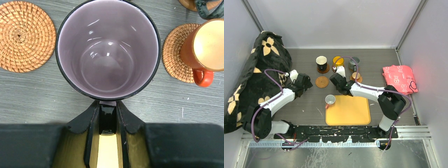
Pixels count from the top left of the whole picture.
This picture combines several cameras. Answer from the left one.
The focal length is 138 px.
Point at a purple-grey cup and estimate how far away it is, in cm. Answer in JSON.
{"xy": [106, 52], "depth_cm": 15.8}
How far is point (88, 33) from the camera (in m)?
0.139
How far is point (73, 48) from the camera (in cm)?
13.5
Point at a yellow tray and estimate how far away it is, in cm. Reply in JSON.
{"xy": [106, 154], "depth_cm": 22.1}
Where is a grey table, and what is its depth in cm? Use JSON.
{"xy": [35, 94], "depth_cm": 21.4}
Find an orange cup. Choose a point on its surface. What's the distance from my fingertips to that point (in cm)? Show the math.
Where the fingertips would meet: at (108, 101), depth ~ 14.9 cm
Orange cup: at (206, 45), depth ~ 17.0 cm
Ahead = object depth - fingertip depth = 17.0 - 14.9 = 2.1 cm
Right of the fingertips ~ 12.3 cm
Down from the fingertips ~ -6.8 cm
Straight-line distance = sqrt(ahead**2 + right**2 + down**2) = sqrt(2.1**2 + 12.3**2 + (-6.8)**2) = 14.2 cm
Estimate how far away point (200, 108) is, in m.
0.233
